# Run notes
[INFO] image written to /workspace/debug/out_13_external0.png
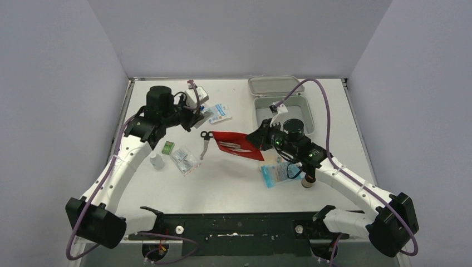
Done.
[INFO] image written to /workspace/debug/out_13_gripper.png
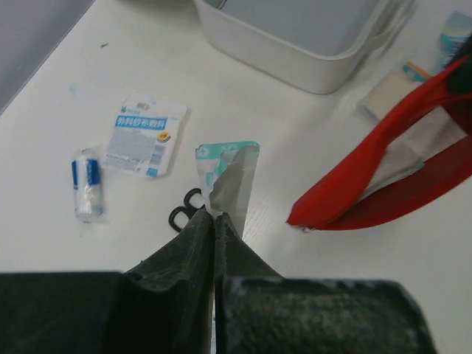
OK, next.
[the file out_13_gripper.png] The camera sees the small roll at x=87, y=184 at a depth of 413 millimetres.
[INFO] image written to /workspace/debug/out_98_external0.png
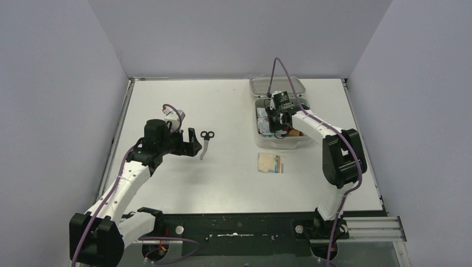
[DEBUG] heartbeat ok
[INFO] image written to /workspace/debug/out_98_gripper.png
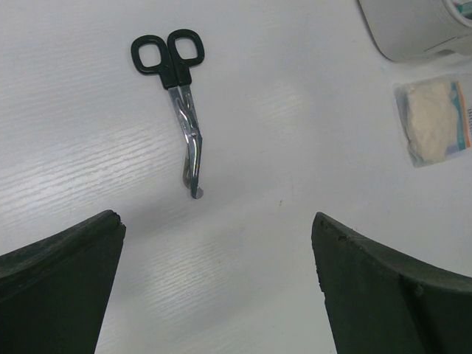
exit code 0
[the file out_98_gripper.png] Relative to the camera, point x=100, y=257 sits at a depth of 120 millimetres.
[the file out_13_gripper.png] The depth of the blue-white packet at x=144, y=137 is 429 millimetres.
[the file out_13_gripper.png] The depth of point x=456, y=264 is 367 millimetres.
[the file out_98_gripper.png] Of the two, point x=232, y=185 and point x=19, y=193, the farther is point x=232, y=185.
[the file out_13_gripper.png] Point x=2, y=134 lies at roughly 476 millimetres from the camera.
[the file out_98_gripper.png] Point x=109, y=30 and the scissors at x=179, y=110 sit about 87 millimetres from each other.
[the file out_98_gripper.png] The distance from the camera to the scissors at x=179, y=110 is 275 millimetres.
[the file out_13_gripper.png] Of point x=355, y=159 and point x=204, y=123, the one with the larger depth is point x=204, y=123.
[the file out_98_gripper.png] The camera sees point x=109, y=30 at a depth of 261 millimetres.
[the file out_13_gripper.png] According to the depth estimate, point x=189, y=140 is 439 millimetres from the camera.
